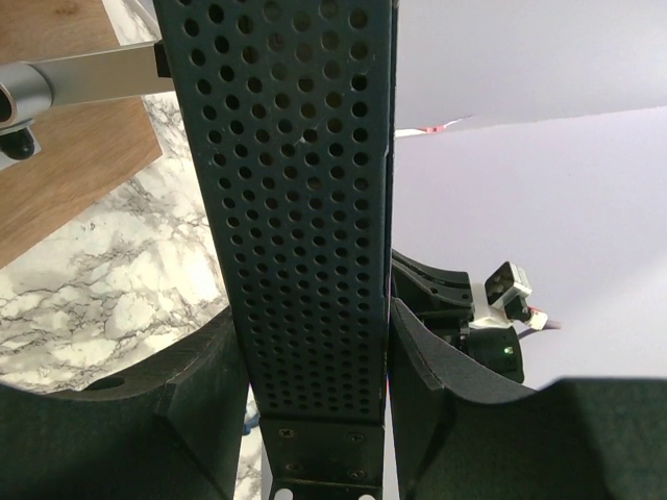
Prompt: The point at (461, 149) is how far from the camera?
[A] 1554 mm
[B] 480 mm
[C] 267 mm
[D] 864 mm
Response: D

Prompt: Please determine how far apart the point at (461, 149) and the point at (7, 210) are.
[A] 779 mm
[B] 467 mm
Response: A

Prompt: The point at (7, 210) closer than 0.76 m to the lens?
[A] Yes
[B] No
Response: A

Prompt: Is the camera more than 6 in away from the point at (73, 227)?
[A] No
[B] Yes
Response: B

